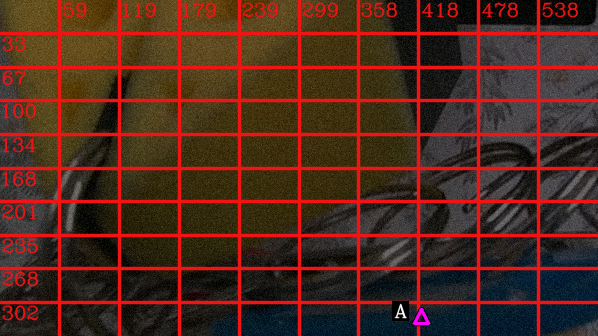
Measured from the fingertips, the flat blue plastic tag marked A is 0.040 meters away.
